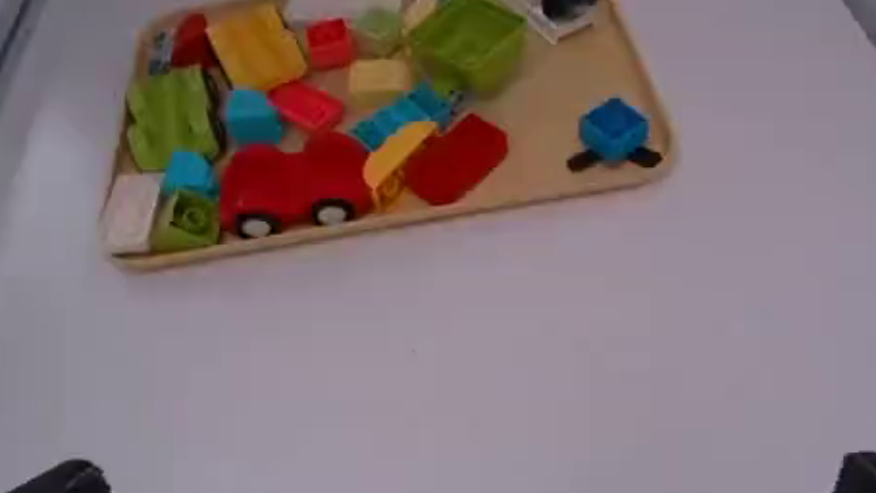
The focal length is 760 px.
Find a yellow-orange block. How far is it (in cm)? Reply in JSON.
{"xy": [258, 49], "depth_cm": 56.6}
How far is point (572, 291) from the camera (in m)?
0.438
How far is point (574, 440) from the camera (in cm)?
38.3
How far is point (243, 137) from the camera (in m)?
0.525
